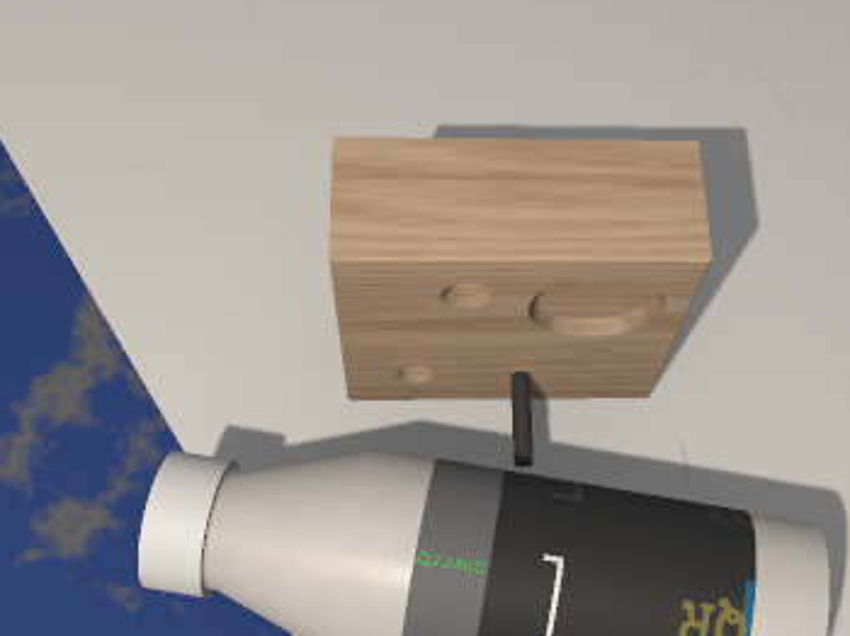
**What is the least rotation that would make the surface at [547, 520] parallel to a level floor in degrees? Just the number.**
19

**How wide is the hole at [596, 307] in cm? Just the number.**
3.0

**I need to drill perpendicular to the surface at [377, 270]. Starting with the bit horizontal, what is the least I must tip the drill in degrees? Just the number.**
2

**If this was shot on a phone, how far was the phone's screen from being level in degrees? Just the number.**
26

